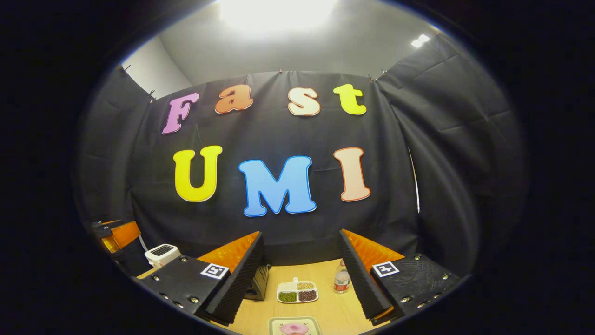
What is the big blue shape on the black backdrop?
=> The letter M
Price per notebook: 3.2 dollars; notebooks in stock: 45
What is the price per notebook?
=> Each notebook costs 3.2 dollars.
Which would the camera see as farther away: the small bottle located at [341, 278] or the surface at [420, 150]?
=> That's the surface at [420, 150].
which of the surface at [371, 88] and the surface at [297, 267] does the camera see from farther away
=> The surface at [371, 88] is the more distant one.
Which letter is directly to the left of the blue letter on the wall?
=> The yellow letter U is directly to the left of the blue letter.
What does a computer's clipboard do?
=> It temporarily holds copied or cut data so that it can be pasted elsewhere.
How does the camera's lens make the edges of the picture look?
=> Dark and rounded, like a fisheye view
